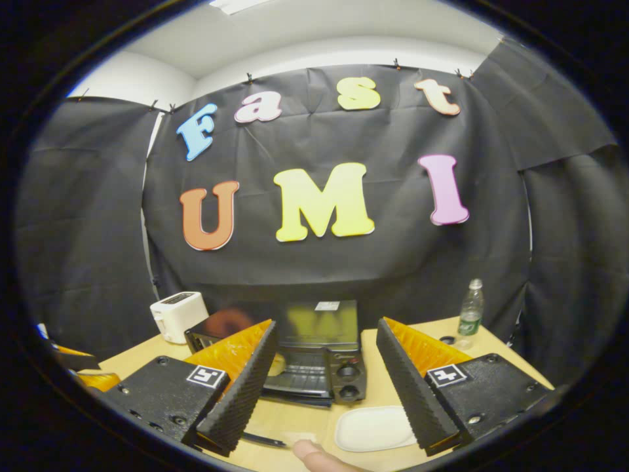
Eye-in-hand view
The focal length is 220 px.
**Question:** Distance from camera: which is greater, the point at (447, 357) or the point at (479, 228)?
**Answer:** point at (479, 228)

**Question:** For this image, determine the depth of the point at (192, 136). (Unit: millimetres)
**Answer:** 851

**Question:** What is the distance between the camera and the point at (214, 236), in millimetres?
**Answer:** 807

